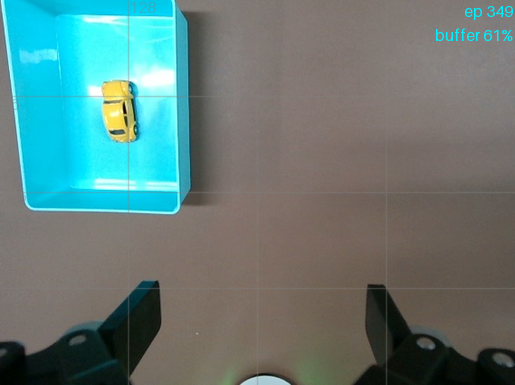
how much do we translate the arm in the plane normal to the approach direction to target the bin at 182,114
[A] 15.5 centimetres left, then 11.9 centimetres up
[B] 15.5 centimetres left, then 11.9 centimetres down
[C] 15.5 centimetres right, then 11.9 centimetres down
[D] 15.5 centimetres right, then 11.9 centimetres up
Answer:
A
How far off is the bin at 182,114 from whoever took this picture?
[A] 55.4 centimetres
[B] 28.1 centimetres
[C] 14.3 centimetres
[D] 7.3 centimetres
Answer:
A
